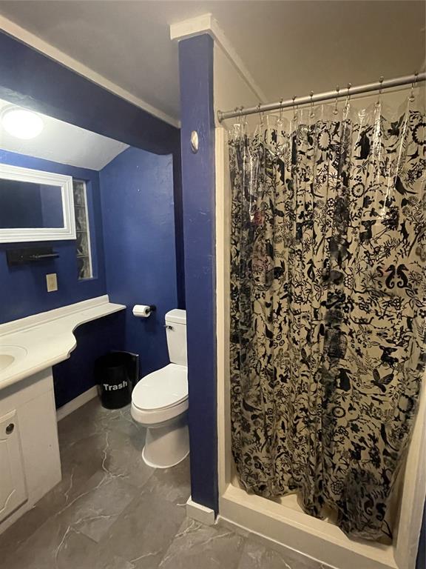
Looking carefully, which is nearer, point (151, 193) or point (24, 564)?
point (24, 564)

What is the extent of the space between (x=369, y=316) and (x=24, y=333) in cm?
204

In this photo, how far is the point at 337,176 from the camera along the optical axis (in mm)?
1095

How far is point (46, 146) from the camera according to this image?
199cm

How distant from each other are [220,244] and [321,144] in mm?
537

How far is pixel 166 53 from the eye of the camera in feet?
4.47

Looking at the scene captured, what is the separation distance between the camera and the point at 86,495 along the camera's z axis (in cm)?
167

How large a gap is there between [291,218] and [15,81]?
4.17 feet

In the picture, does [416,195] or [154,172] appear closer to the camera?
[416,195]

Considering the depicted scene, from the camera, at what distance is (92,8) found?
1100 millimetres

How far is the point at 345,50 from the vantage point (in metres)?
1.39

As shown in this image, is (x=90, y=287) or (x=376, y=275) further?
(x=90, y=287)

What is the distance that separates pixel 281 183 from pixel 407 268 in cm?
56

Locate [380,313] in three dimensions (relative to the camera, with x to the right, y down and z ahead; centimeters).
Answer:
(62, 11, 111)

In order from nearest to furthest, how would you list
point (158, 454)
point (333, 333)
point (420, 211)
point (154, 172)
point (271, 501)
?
1. point (420, 211)
2. point (333, 333)
3. point (271, 501)
4. point (158, 454)
5. point (154, 172)

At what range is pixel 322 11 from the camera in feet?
3.70

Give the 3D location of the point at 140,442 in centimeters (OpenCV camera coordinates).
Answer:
(-50, 110, 207)

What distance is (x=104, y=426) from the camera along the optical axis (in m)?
2.24

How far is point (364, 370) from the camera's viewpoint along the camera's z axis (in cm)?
117

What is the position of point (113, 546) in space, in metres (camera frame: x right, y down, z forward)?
(-0.47, 1.23, 1.40)

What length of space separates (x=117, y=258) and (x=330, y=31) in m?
2.02

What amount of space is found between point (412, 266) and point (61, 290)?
7.32 ft

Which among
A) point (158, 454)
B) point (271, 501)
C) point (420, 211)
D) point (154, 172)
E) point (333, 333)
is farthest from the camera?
point (154, 172)
